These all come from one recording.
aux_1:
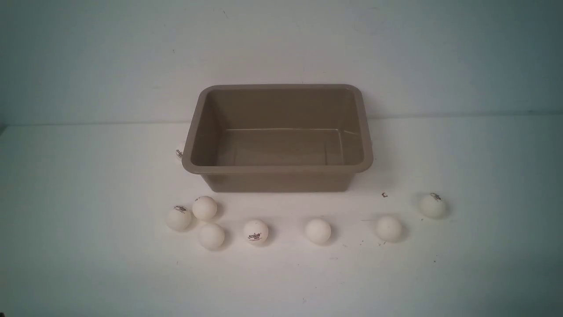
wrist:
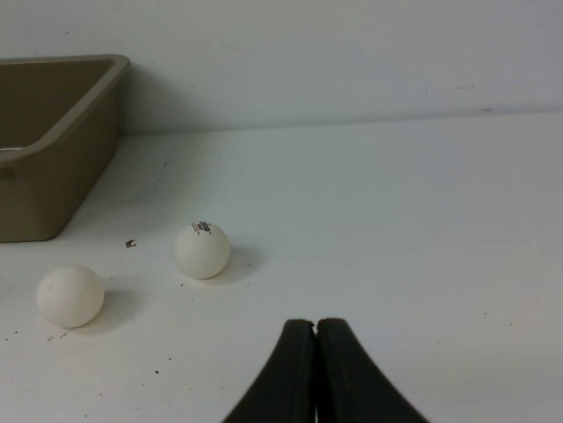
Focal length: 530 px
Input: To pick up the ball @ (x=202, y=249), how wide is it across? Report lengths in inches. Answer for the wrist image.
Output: 1.5 inches
